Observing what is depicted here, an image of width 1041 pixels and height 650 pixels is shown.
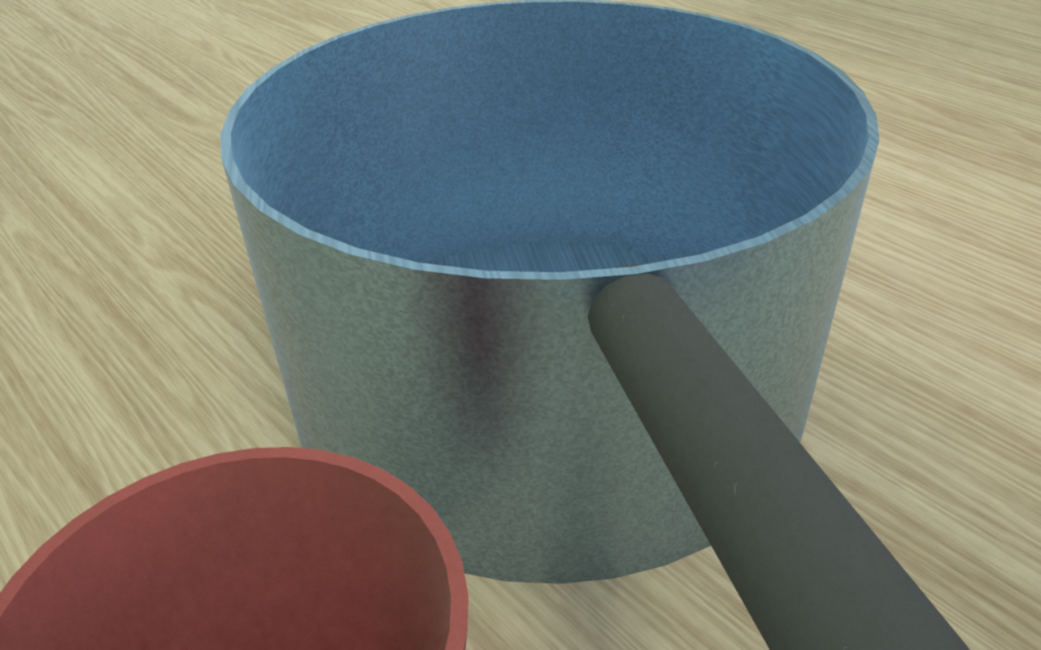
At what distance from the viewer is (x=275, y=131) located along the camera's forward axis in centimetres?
31.8

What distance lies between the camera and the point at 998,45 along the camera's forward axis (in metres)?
0.62

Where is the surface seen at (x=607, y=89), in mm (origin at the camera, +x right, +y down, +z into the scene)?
(37, -98, 383)

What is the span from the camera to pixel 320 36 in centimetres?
67.3

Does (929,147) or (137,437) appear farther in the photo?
(929,147)

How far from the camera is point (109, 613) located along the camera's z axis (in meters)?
0.18

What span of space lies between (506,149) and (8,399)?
22.5 cm

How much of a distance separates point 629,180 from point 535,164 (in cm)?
4.2

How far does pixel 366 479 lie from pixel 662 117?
0.808 ft

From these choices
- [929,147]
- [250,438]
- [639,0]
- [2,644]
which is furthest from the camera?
[639,0]

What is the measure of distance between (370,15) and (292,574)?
0.59 metres

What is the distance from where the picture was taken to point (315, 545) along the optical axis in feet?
0.65

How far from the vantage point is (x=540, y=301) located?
213mm

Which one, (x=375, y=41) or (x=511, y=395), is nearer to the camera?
(x=511, y=395)

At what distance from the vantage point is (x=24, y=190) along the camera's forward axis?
0.49m

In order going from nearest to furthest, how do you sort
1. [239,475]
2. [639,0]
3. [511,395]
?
1. [239,475]
2. [511,395]
3. [639,0]

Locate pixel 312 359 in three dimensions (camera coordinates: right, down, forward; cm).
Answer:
(-5.9, 1.0, 26.1)

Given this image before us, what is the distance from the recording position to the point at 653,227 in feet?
1.34

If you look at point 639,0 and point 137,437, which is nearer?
point 137,437

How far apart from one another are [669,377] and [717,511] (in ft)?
0.11

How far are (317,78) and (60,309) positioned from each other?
0.17m

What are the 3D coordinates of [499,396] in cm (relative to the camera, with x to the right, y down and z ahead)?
(-0.5, 1.8, 23.3)

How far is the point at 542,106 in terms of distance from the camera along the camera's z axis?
1.284ft
